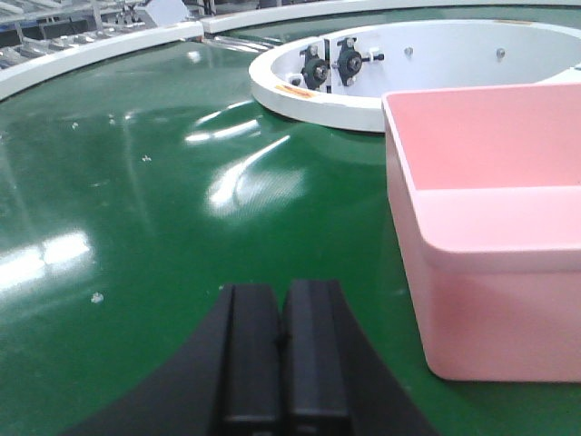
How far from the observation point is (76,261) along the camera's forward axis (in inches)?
15.73

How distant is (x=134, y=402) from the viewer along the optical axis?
7.2 cm

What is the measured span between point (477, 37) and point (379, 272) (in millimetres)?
862

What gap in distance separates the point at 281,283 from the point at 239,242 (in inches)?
2.82

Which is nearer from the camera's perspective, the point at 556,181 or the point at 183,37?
the point at 556,181

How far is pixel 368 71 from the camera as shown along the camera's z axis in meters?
1.09

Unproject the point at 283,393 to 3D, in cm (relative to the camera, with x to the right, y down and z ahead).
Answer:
(0.1, 3.5, 8.1)

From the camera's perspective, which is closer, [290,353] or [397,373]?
[290,353]

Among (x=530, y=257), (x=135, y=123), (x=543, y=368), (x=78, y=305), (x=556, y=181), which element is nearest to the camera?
(x=530, y=257)

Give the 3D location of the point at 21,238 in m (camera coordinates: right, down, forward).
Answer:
(-0.252, 0.039, 0.441)

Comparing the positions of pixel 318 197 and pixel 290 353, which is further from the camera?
pixel 318 197

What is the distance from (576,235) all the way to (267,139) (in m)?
0.37

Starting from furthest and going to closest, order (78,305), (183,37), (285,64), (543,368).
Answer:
1. (183,37)
2. (285,64)
3. (78,305)
4. (543,368)

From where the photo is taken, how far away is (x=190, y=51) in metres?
1.18

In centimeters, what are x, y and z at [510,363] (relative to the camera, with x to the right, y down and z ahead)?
(12.7, 9.1, 24.9)

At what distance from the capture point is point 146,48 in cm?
127.0

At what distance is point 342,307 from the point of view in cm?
10.3

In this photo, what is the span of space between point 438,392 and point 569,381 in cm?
7.2

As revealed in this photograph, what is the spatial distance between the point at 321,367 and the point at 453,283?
162mm

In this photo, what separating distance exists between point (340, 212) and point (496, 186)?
0.495 feet

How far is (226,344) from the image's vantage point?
92mm

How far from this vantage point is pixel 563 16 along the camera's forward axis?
120.1cm

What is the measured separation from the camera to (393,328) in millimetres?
304
